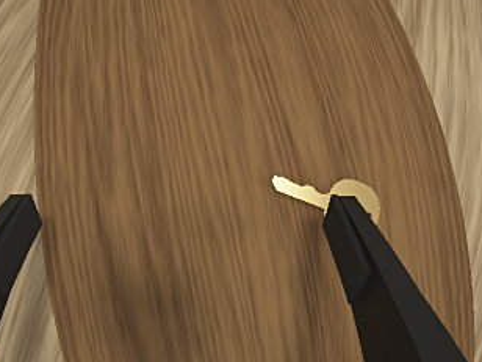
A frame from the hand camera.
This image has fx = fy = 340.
The key lies ahead of the gripper tips, along the gripper axis, by 19 mm.
Pixel (409, 228) lies ahead of the gripper tips, along the gripper axis, by 11 mm.
Pixel (215, 133) lies ahead of the gripper tips, along the gripper axis, by 42 mm.
